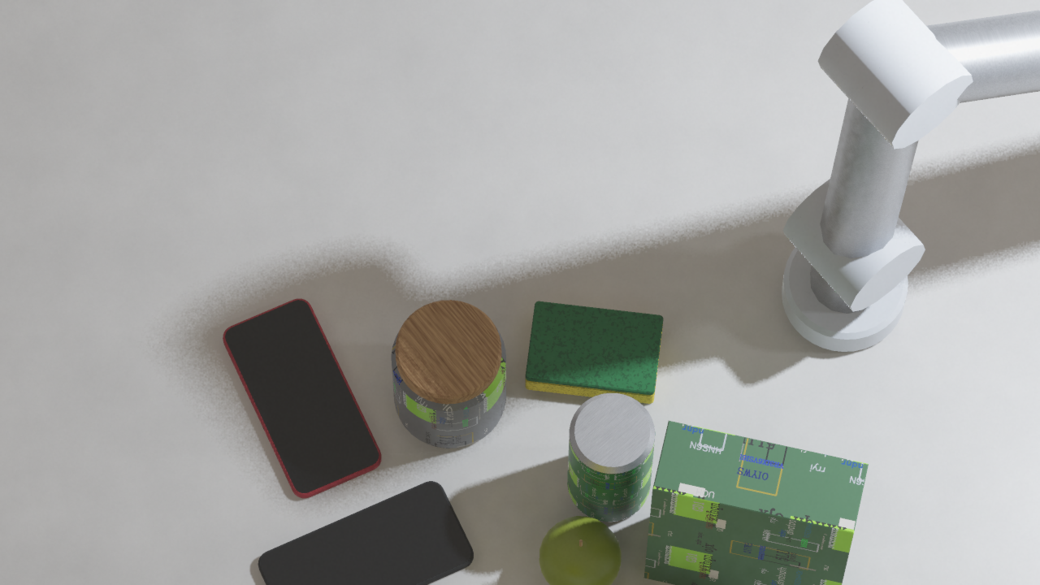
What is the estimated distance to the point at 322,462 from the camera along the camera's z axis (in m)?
3.382

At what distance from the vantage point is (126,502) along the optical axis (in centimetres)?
337.8

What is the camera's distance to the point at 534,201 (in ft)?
11.401

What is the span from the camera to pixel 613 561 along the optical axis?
130.35 inches

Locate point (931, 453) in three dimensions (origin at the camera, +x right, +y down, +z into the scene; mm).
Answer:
(327, 128, 3395)

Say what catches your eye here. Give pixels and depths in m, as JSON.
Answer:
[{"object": "sponge", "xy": [593, 351], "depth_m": 3.398}, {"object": "phone", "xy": [301, 398], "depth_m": 3.402}]

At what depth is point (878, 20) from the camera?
3.032 m

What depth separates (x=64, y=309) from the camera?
11.281 ft

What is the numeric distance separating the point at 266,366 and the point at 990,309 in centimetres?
58.4

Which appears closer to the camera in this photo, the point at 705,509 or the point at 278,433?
the point at 705,509

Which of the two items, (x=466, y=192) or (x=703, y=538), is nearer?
(x=703, y=538)

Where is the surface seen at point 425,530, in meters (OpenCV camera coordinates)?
(-0.075, 0.188, 3.361)

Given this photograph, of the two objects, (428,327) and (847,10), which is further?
(847,10)

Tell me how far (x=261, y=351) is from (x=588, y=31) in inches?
15.38

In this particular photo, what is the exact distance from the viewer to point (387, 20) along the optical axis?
3.535 m

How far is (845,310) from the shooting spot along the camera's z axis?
3.397 metres

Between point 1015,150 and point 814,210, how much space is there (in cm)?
26.0

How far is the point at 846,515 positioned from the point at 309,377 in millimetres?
493
